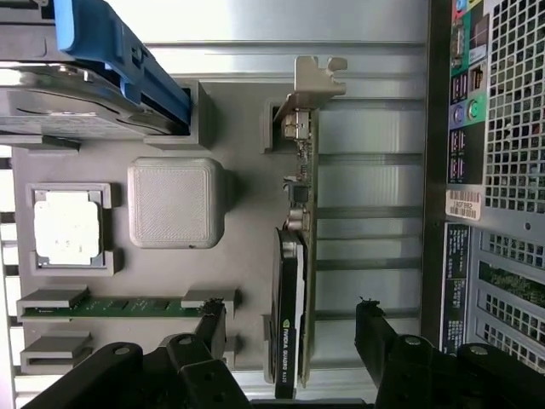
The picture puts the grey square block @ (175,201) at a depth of 0.103 meters.
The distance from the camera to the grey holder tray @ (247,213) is 0.246 meters.
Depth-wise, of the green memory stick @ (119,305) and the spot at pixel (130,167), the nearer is the spot at pixel (130,167).
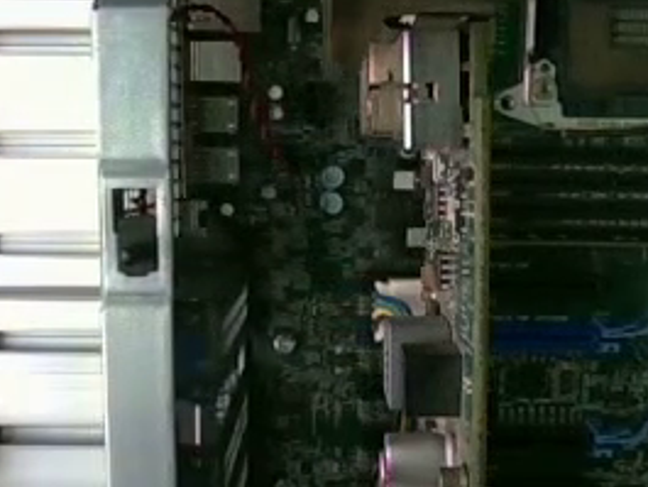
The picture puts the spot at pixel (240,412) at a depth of 0.342 meters.
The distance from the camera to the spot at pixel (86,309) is 0.391 meters.
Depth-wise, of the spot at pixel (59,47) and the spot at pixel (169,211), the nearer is the spot at pixel (169,211).
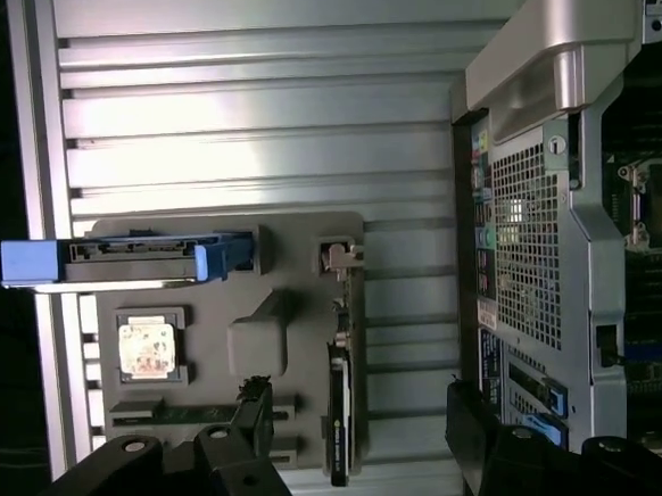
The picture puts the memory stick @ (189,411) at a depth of 0.359 meters.
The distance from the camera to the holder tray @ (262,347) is 0.226 meters.
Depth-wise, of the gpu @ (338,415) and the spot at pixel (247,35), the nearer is the gpu @ (338,415).
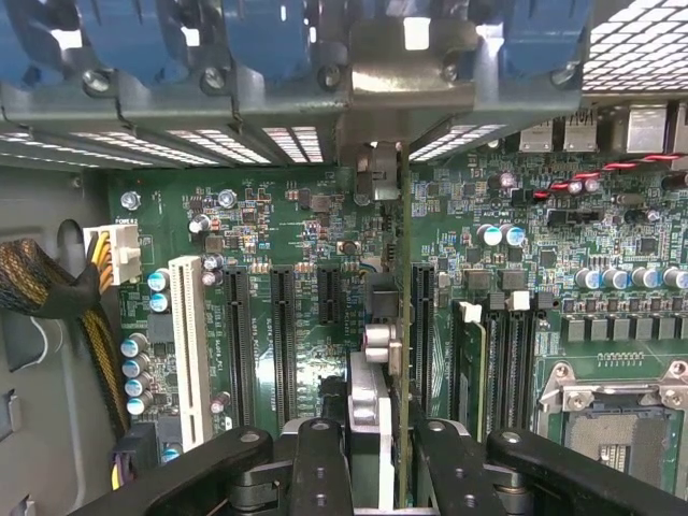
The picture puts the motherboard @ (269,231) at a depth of 0.186 meters.
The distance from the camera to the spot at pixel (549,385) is 0.198 meters.
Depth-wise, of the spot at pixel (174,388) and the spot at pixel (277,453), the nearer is the spot at pixel (277,453).
